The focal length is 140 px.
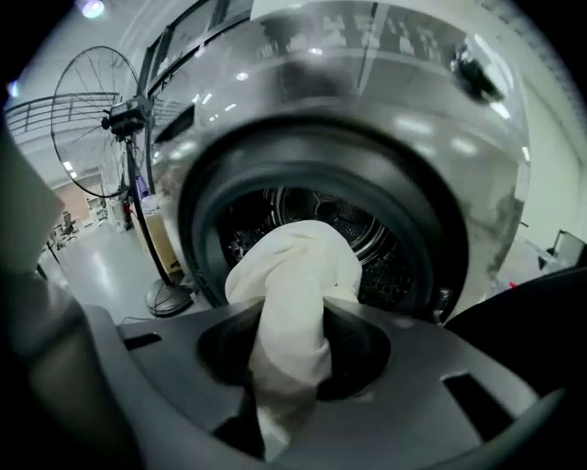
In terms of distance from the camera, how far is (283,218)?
25.78 inches

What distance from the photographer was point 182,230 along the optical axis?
0.20 m

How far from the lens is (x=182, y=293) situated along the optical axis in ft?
2.13

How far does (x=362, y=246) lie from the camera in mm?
585

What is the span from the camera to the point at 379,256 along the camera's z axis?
0.55m

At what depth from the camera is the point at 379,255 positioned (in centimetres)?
54.6

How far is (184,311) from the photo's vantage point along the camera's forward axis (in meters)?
0.62

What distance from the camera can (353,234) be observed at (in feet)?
1.95

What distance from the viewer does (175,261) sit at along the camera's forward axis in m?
0.89
